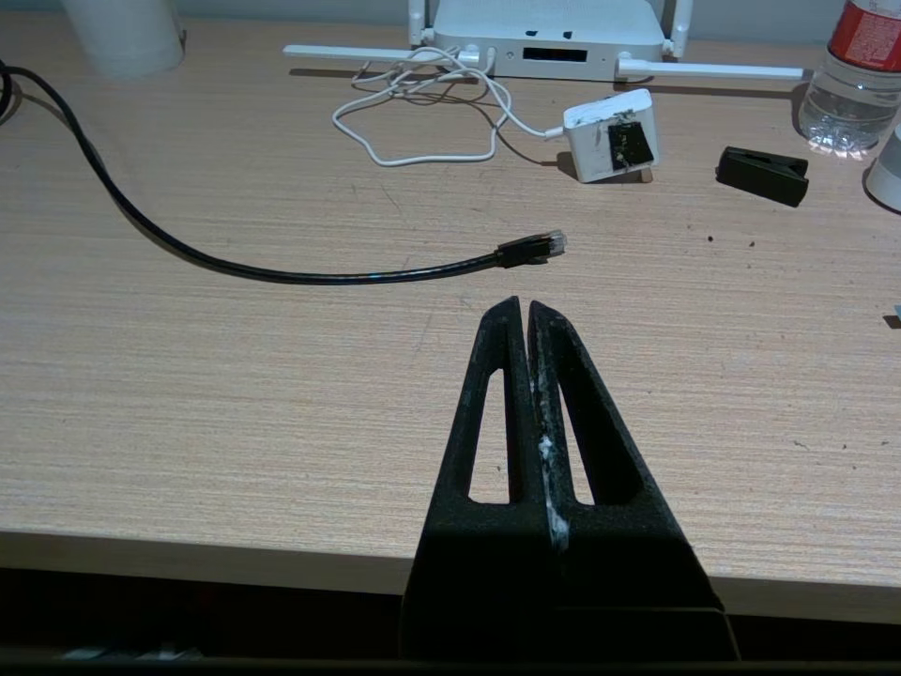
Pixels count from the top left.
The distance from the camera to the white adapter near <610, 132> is 16.6 inches.
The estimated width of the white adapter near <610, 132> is 2.3 inches.
